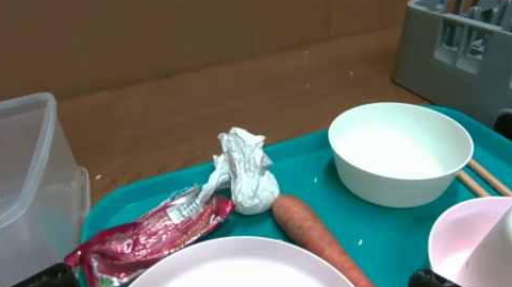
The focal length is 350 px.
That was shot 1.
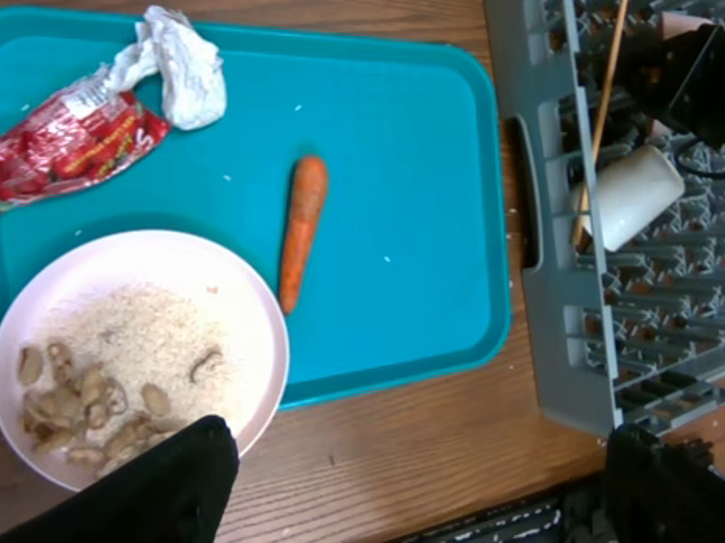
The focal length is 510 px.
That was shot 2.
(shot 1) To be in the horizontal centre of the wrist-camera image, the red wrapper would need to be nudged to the right.
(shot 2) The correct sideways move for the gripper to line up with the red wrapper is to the left.
